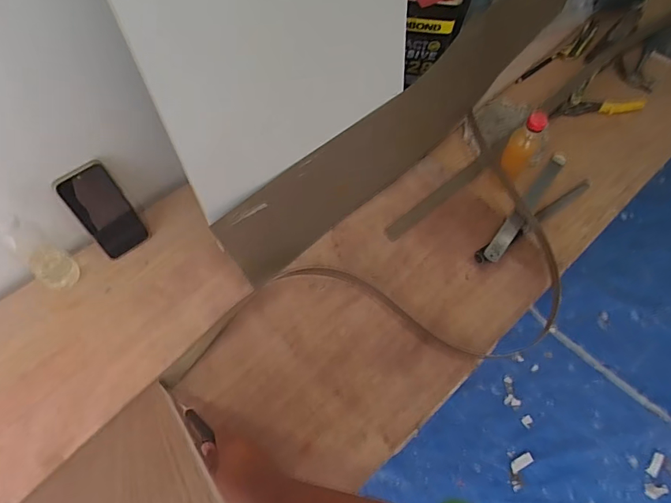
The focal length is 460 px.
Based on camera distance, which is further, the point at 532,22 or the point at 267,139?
the point at 532,22

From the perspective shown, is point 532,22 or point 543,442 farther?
point 543,442

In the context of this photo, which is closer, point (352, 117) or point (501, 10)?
point (352, 117)

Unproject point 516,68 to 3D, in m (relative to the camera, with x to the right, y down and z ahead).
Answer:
(0.410, -0.414, 1.039)

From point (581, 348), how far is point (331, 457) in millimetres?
990

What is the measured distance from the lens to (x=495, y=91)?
1018 millimetres

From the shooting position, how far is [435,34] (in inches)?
33.21

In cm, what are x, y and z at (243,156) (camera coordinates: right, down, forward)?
(-14.0, -14.5, 70.0)

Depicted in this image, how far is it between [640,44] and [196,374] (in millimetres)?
1242

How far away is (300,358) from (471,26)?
2.581 feet

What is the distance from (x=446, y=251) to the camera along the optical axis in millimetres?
829

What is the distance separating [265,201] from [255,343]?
22.9 cm

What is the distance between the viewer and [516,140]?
81.7 cm

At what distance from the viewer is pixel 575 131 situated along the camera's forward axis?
1.025 metres

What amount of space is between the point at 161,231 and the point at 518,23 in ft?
3.006

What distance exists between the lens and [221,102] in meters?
0.646

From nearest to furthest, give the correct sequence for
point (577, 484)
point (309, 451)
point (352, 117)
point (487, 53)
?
point (309, 451) < point (352, 117) < point (487, 53) < point (577, 484)

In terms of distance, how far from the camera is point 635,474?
119.0cm

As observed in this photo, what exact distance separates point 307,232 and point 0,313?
0.508 meters

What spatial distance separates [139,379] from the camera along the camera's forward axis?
0.700 m

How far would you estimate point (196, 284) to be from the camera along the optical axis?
2.516ft

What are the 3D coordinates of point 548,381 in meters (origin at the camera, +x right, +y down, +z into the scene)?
(0.605, 0.370, 1.306)

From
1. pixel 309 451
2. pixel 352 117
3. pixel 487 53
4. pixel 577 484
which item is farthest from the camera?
pixel 577 484
